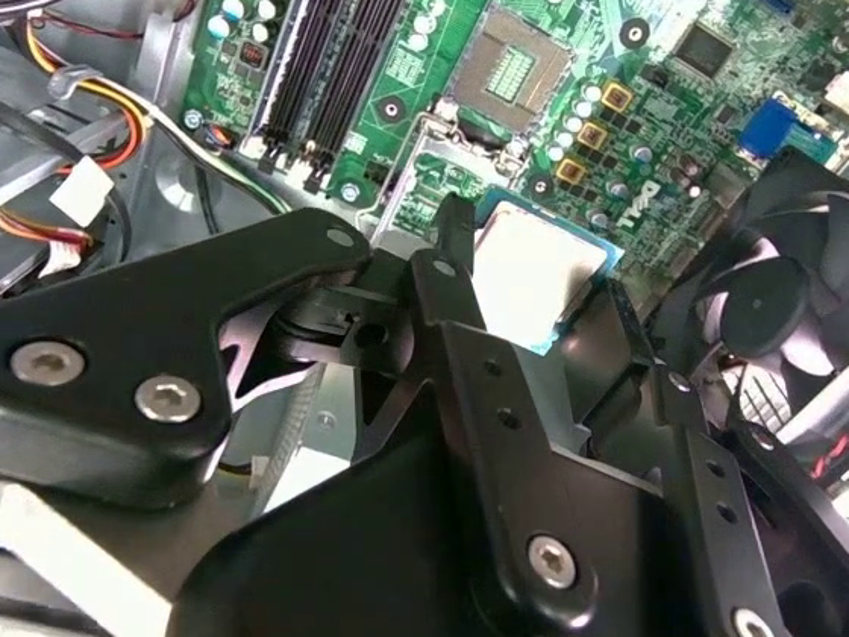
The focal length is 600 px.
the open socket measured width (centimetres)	4.0
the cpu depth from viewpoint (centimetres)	14.9
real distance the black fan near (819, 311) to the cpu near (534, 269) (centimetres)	9.9
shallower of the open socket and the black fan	black fan
